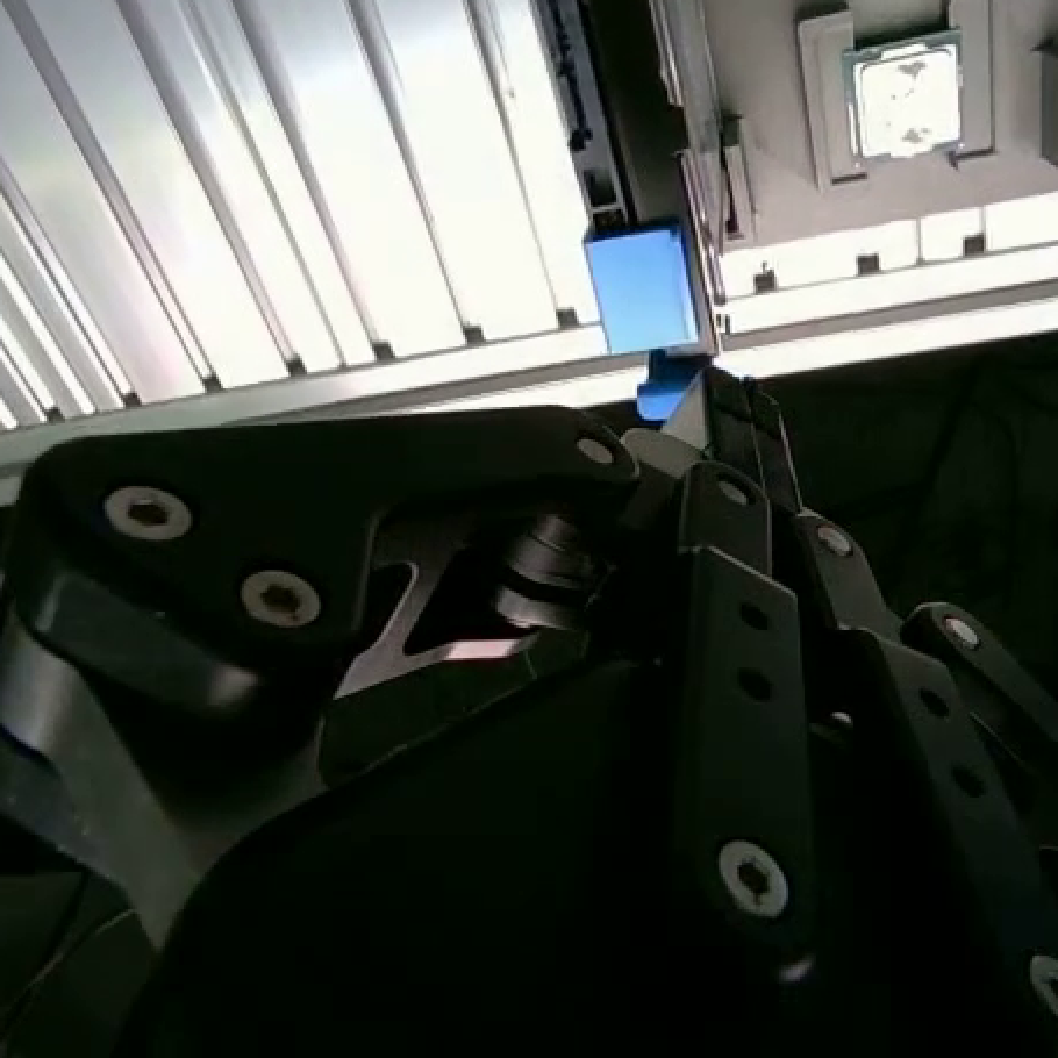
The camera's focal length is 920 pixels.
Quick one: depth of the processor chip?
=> 29.9 cm.
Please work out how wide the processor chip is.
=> 3.5 cm.
